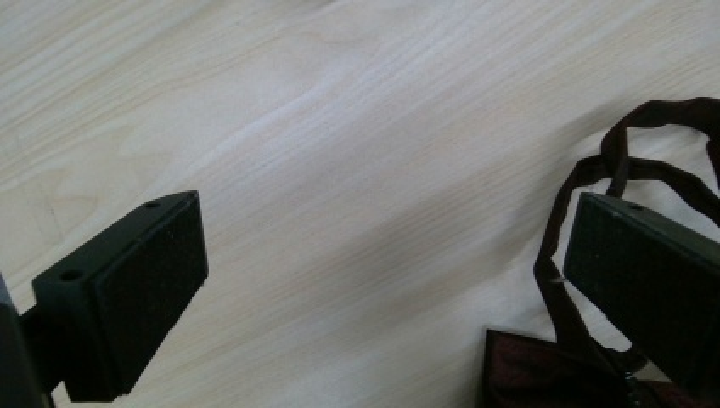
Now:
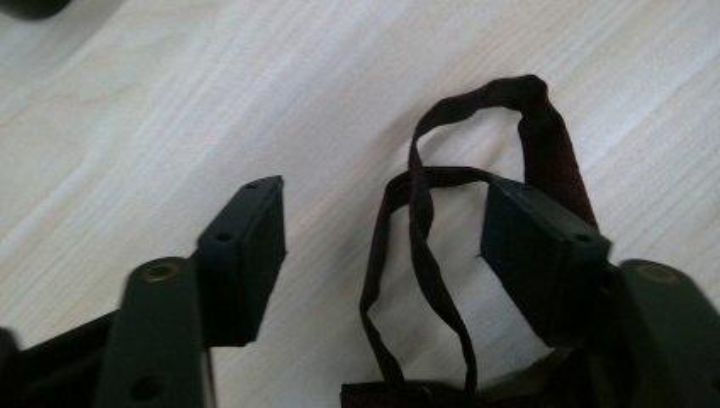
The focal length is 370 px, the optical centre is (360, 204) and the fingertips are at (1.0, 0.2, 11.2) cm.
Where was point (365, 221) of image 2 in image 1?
[544, 193]
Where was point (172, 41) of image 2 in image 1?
[413, 10]
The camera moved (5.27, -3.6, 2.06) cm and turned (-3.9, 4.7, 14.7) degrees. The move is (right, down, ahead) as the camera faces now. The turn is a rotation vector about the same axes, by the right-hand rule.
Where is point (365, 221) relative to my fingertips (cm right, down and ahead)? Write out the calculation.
Match in image 1: (544, 193)
Lens distortion: small
With the camera's turn undone = (544, 193) rotated by (3.9, -4.7, -14.7) degrees = (498, 127)
Shift in x = 498 - 365 = 133 px
Pixels from centre = 498 - 360 = 138 px
Depth = (focal length * move right - pixels from centre * move ahead) / shift = (370 * 5.27 - 138 * 2.06) / 133 = (1949.9 - 284.28) / 133 = 1665.62 / 133 = 12.5 cm
Right of the camera = (x - centre x) * depth / focal length = (365 - 360) * 12.5 / 370 = 0.2 cm
Down from the camera = (y - centre y) * depth / focal length = (221 - 204) * 12.5 / 370 = 0.6 cm
From the fingertips = (right, down, depth) - fingertips = (0.2, 0.6, 12.5) - (1.0, 0.2, 11.2) = (-0.8, 0.4, 1.3) cm
Would closing now pinch that exact spot? maybe
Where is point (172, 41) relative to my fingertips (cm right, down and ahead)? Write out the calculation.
Match in image 1: (413, 10)
Lens distortion: small
With the camera's turn undone = (413, 10) rotated by (3.9, -4.7, -14.7) degrees = (328, -26)
Shift in x = 328 - 172 = 156 px
Pixels from centre = 328 - 360 = -32 px
Depth = (focal length * move right - pixels from centre * move ahead) / shift = (370 * 5.27 - (-32) * 2.06) / 156 = (1949.9 - (-65.92)) / 156 = 2015.82 / 156 = 12.9 cm
Right of the camera = (x - centre x) * depth / focal length = (172 - 360) * 12.9 / 370 = -6.6 cm
Down from the camera = (y - centre y) * depth / focal length = (41 - 204) * 12.9 / 370 = -5.7 cm
From the fingertips = (right, down, depth) - fingertips = (-6.6, -5.7, 12.9) - (1.0, 0.2, 11.2) = (-7.6, -5.9, 1.7) cm
Would closing now pinch that exact spot? no
